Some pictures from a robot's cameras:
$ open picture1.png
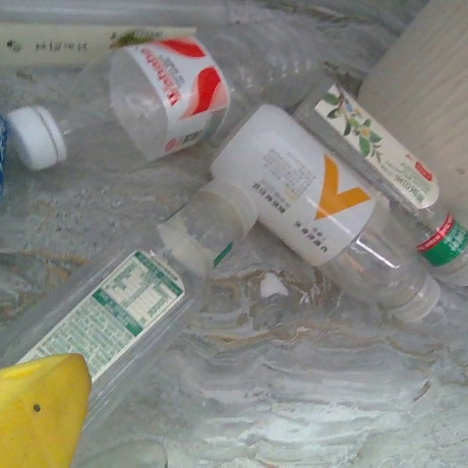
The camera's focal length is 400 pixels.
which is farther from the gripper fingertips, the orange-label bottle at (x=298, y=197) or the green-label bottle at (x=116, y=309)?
The orange-label bottle.
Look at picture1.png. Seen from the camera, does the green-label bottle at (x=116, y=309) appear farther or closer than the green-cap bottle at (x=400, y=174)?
Closer.
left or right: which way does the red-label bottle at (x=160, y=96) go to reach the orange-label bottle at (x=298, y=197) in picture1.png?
Right.
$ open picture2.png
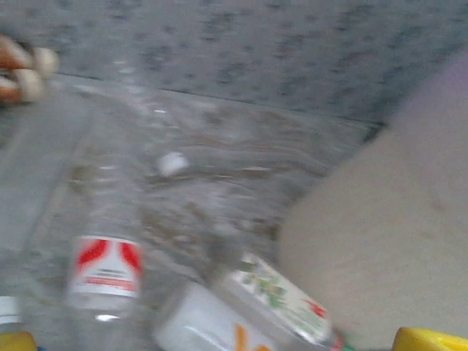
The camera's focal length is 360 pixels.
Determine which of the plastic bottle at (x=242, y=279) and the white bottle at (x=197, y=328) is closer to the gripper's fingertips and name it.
The white bottle.
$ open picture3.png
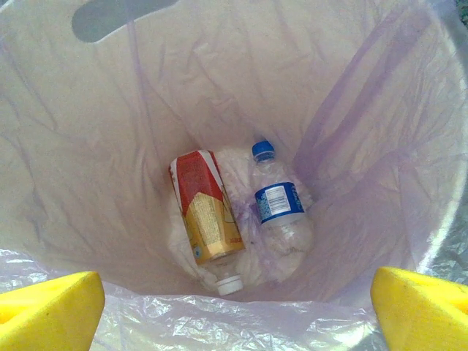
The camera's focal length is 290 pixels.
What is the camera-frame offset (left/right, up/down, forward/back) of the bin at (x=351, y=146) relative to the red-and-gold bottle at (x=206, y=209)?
Right 133 millimeters, up 65 millimeters, back 112 millimeters.
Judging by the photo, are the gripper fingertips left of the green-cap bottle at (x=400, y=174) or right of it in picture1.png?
Left.
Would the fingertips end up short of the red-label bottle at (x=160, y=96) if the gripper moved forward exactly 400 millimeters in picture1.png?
Nope.
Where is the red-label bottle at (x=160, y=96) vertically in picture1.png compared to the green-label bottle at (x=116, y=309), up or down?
Up.
